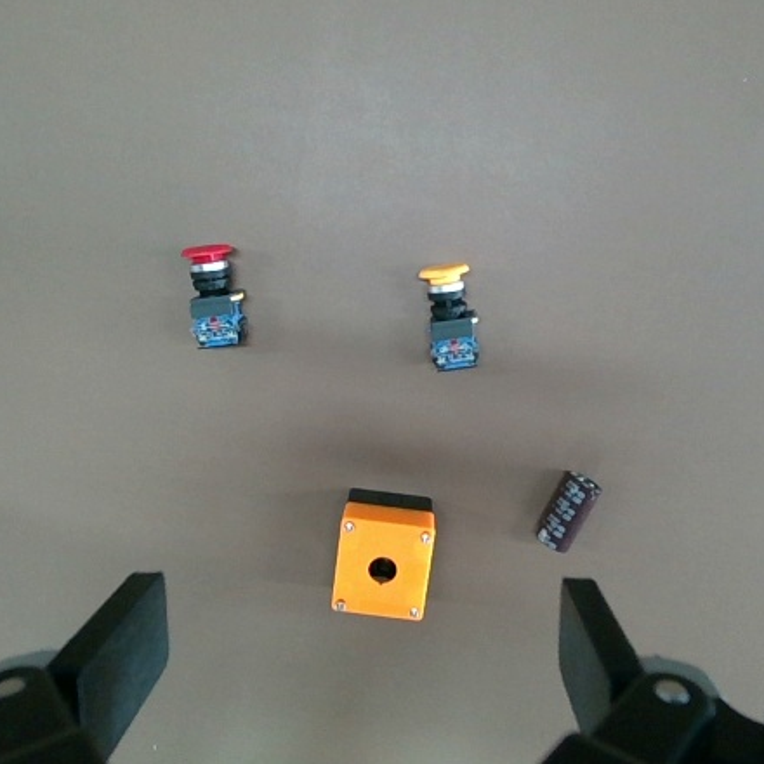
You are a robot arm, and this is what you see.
**Question:** To centre the small dark capacitor-like cylinder @ [577, 493] in view, should the wrist camera pan right or left?
**Answer:** Right

**Question:** If objects in the photo were listed from top to bottom, which of the small dark capacitor-like cylinder @ [577, 493] or the red-capped button @ [210, 252] would come later?
**Answer:** The small dark capacitor-like cylinder

**Question:** Suppose the picture is rotated 360 degrees. Which side of the gripper would the small dark capacitor-like cylinder @ [577, 493] then be on, right or left?
**Answer:** Right

**Question:** If the robot turns its camera a little to the left, does the red-capped button @ [210, 252] move toward the middle of the view?
**Answer:** Yes

